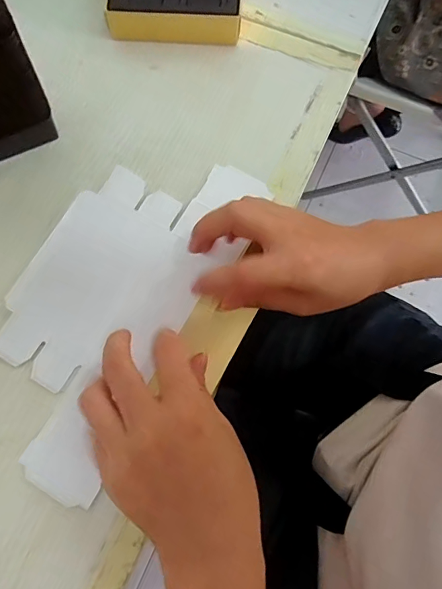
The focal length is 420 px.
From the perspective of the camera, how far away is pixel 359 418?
0.390 m

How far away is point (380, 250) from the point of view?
279 millimetres

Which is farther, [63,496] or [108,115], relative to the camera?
[108,115]

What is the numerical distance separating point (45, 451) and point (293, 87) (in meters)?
0.340

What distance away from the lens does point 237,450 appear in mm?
237

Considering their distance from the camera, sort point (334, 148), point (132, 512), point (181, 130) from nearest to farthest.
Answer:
point (132, 512)
point (181, 130)
point (334, 148)

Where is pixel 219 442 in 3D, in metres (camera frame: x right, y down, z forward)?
(-0.002, 0.075, 0.223)

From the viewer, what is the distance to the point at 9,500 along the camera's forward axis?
10.37 inches

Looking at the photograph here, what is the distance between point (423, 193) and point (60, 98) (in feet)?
3.416

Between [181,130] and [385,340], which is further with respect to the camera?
[385,340]

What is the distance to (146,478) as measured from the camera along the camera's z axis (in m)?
0.209

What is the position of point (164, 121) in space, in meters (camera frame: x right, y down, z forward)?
(-0.049, -0.146, 0.344)

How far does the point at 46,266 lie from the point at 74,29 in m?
0.237

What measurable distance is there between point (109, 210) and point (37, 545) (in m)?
0.215

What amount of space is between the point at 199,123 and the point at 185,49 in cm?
7.9

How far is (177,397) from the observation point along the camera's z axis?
0.217m

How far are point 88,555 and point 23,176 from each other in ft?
0.874

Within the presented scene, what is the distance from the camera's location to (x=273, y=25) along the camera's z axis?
1.229 feet

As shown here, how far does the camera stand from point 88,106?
341 millimetres

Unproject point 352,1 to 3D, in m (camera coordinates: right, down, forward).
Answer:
(0.124, -0.280, 0.387)

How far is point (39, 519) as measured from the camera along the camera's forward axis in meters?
0.259

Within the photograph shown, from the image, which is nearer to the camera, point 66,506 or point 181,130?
point 66,506

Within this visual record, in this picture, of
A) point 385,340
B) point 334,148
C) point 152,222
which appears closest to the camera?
point 152,222
